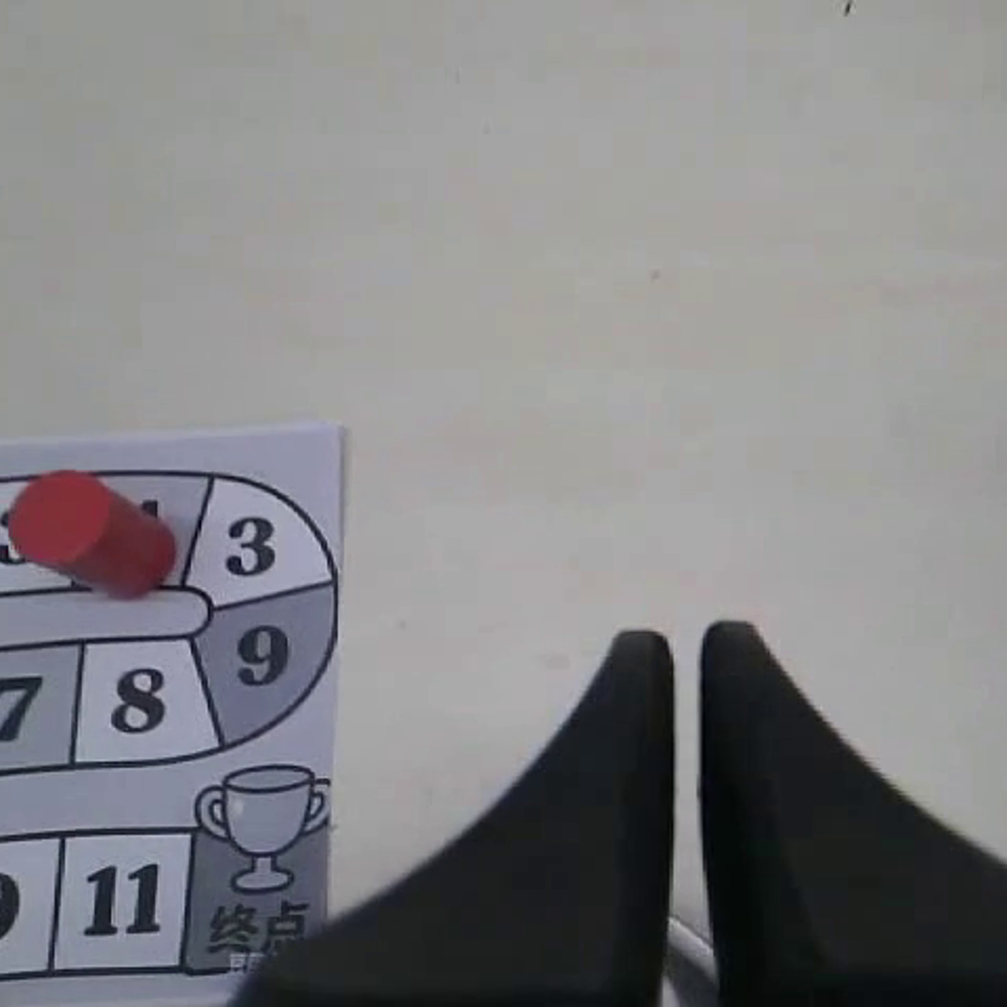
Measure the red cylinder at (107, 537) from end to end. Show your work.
Actual span ≈ 6.1 cm
Opposite edges: (17, 499), (171, 565)
Span in pixels = √((171 − 17)² + (565 − 499)²) = 168 px
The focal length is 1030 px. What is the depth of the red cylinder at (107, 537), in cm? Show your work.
Distance from the camera = focal length × actual span ÷ span in pixels = 1030 × 6.1 ÷ 168 = 37.4 cm
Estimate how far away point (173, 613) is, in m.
0.402
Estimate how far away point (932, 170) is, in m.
0.470
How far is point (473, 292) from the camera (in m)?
0.446
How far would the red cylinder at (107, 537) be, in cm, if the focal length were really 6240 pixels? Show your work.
Distance from the camera = focal length × actual span ÷ span in pixels = 6240 × 6.1 ÷ 168 = 226.6 cm
